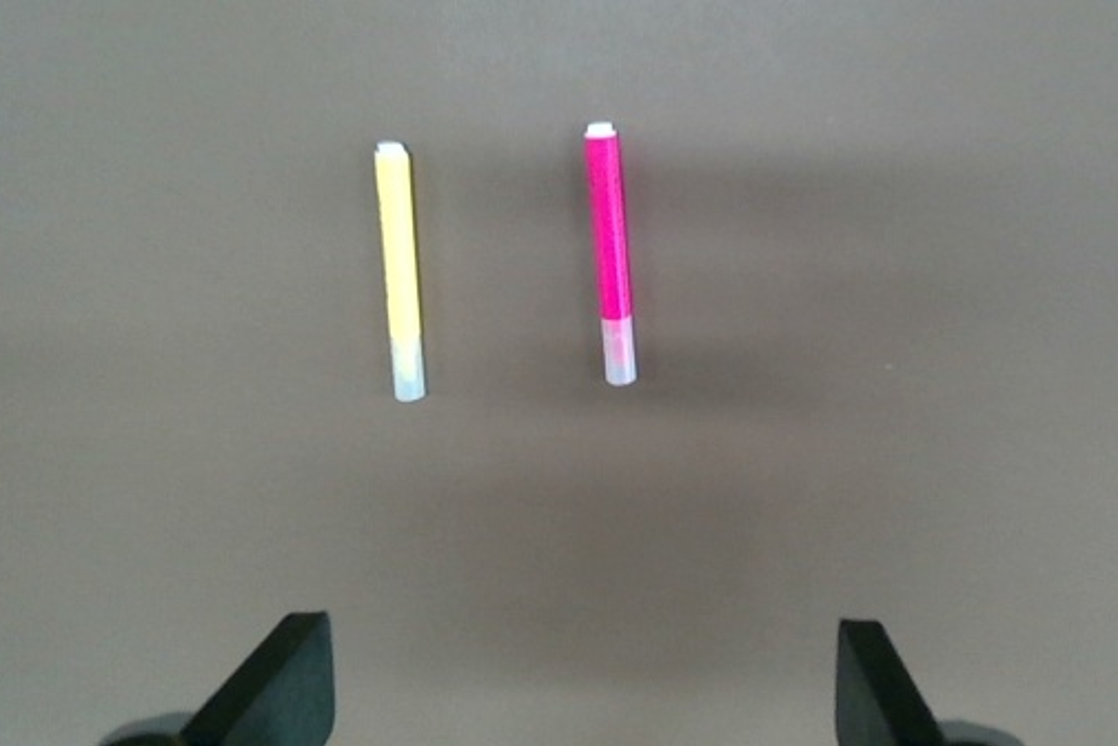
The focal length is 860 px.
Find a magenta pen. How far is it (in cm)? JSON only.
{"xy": [602, 140], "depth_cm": 40.9}
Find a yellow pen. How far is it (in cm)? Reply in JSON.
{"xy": [393, 163], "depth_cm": 41.2}
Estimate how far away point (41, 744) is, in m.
0.526
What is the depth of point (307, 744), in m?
0.137
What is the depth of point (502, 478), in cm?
47.2
